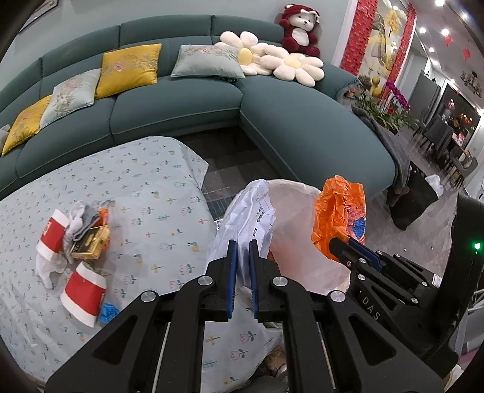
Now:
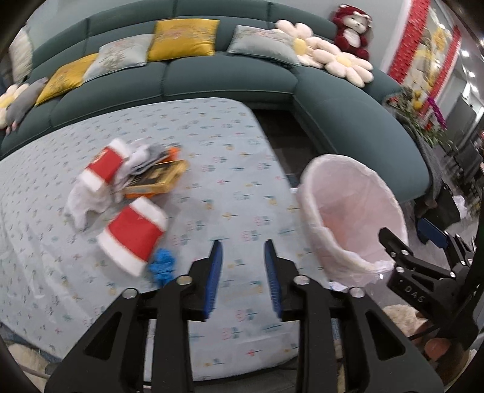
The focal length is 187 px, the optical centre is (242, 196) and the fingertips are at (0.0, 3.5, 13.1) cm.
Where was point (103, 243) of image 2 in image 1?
[64, 302]
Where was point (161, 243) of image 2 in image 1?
[106, 298]
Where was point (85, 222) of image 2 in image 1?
[51, 283]
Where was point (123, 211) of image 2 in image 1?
[72, 275]
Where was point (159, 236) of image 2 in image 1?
[103, 293]
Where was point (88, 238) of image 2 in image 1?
[57, 296]
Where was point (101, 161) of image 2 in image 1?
[48, 234]
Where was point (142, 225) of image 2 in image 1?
[87, 286]
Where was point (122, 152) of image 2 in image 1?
[63, 222]
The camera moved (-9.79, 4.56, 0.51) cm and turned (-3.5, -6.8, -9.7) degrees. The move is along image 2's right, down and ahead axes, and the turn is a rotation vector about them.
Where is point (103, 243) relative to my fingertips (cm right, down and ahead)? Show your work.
In image 1: (64, 302)
Lens distortion: too large to triangulate
Depth ≈ 17.6 cm
Right of the camera ≈ -17.0 cm
Down from the camera ≈ 5.8 cm
From the fingertips = (right, down, depth) − fingertips = (-17.0, 5.8, 17.6) − (0.0, 3.5, 13.1) = (-17.0, 2.3, 4.5) cm
Would closing now pinch that exact spot? no
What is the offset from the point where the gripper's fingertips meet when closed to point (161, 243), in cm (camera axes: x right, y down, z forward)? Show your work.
In image 1: (106, 298)
Lens distortion: too large to triangulate
Depth ≈ 22.8 cm
Right of the camera ≈ -10.9 cm
Down from the camera ≈ 6.3 cm
From the fingertips = (right, down, depth) − fingertips = (-10.9, 6.3, 22.8) − (0.0, 3.5, 13.1) = (-10.9, 2.8, 9.7) cm
Would closing now pinch that exact spot? no
